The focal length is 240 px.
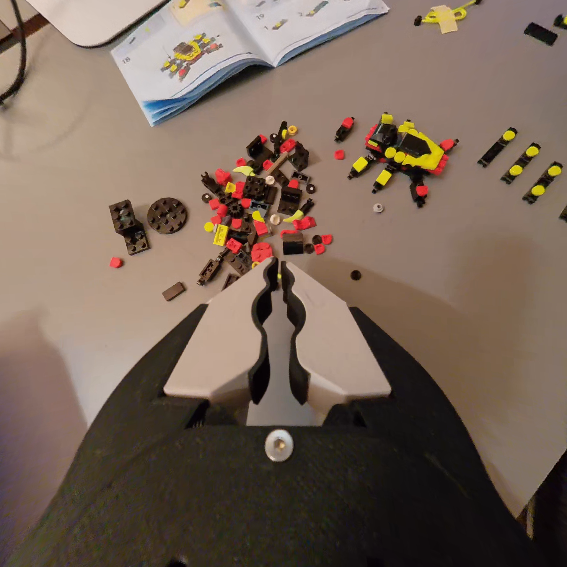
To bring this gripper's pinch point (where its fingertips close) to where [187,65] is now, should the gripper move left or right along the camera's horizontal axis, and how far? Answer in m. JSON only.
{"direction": "left", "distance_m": 0.085}

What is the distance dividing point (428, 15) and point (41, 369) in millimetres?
463

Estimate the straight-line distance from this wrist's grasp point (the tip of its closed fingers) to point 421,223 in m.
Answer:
0.13

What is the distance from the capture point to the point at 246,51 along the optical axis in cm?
21.2

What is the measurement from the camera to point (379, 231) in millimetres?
195

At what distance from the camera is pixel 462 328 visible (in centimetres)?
17.8

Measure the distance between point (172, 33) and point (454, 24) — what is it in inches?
10.72

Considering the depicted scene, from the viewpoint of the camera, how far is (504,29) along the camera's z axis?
23.4cm

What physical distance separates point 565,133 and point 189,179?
0.33 meters

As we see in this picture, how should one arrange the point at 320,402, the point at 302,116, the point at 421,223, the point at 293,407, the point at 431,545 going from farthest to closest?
the point at 302,116
the point at 421,223
the point at 293,407
the point at 320,402
the point at 431,545

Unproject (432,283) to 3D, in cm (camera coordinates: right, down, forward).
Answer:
(11.6, 0.0, 18.6)

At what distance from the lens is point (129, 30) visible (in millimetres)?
242

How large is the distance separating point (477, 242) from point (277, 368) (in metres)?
0.19

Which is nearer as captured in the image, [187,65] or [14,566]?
[14,566]

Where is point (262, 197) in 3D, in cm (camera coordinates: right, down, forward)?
(-1.7, -7.2, 19.8)

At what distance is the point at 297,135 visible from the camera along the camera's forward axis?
0.705ft

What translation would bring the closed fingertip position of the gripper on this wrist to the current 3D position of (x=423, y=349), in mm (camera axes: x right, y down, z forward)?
(103, 63, 23)

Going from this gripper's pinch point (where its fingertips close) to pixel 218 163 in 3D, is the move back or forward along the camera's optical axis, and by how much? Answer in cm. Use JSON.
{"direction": "forward", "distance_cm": 5.7}

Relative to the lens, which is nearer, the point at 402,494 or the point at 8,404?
the point at 402,494

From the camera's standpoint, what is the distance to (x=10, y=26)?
0.802 ft

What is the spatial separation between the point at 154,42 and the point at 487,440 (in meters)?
0.42

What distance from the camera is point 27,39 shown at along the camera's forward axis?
0.790 feet

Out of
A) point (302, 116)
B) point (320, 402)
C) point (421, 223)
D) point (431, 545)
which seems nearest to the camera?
point (431, 545)

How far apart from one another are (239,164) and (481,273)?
0.708 feet

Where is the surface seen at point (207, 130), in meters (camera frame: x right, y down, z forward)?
(-0.069, -0.140, 0.217)

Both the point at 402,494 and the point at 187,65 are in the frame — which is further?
the point at 187,65

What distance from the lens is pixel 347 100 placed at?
0.726 ft
